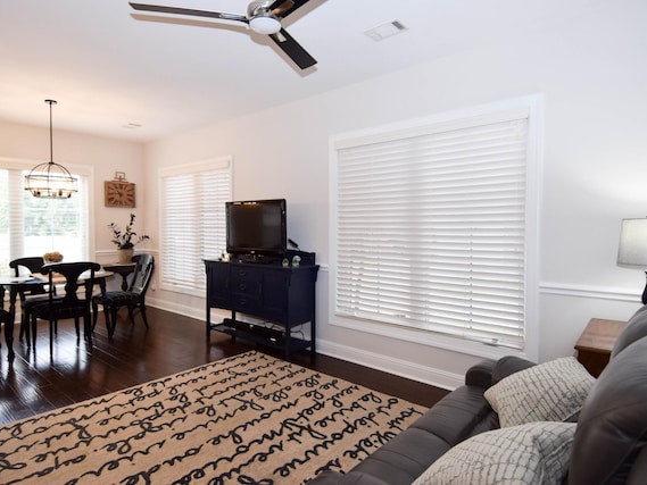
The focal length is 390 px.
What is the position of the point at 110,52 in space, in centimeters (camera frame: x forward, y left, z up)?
(316, 178, 158)

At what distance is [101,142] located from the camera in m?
6.22

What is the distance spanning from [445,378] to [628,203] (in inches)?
74.4

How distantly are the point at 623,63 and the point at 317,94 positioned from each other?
2.63 m

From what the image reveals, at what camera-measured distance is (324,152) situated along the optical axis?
165 inches

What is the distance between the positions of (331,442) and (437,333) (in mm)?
1439

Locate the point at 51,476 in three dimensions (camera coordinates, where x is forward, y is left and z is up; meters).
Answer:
(2.07, 1.50, -1.29)

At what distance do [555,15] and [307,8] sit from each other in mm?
1702

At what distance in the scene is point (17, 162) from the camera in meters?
5.38

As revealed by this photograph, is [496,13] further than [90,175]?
No

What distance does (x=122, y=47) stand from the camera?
307 centimetres

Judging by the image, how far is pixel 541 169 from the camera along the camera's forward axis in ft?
9.42

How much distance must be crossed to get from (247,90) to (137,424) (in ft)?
10.8

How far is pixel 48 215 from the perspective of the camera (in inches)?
227

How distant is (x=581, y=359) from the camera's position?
80.1 inches

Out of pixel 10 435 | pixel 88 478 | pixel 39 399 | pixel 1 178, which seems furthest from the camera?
pixel 1 178

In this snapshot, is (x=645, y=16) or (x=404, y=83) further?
(x=404, y=83)

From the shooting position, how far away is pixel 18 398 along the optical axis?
3029 millimetres

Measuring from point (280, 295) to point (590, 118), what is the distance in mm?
2986

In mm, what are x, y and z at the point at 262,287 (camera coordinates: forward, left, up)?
(4220, 677, -498)

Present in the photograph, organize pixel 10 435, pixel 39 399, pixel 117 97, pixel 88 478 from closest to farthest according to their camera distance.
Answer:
pixel 88 478
pixel 10 435
pixel 39 399
pixel 117 97

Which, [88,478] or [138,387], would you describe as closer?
[88,478]

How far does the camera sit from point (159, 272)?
647cm
